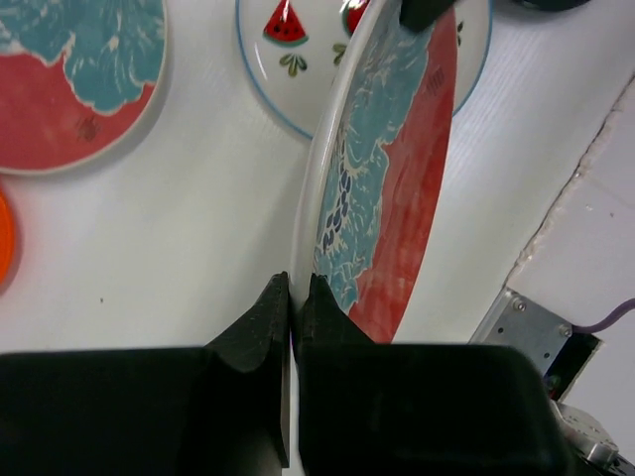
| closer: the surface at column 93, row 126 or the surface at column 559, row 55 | the surface at column 93, row 126 |
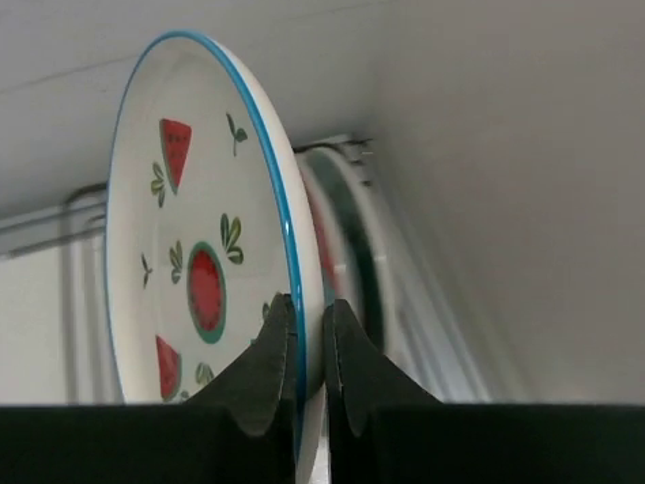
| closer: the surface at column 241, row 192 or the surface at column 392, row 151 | the surface at column 241, row 192 |
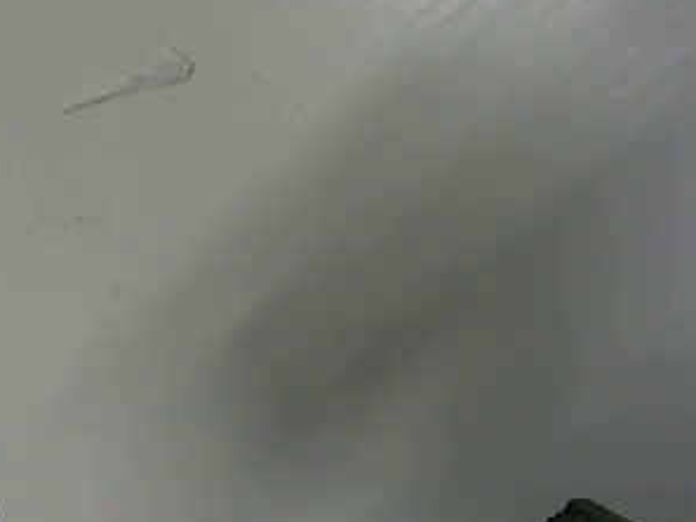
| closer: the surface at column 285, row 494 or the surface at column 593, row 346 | the surface at column 593, row 346 |
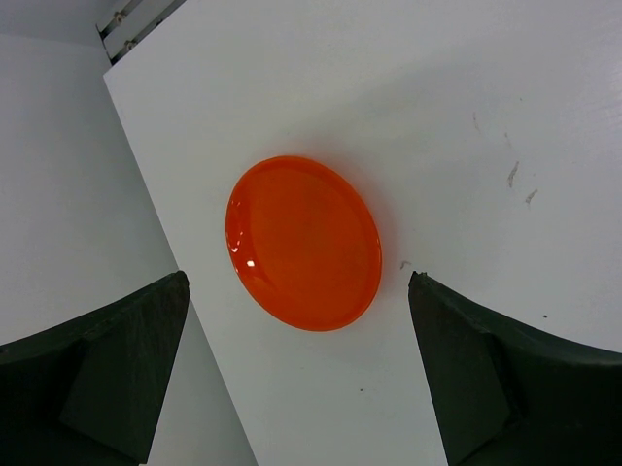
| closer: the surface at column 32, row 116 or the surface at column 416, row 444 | the surface at column 416, row 444 |
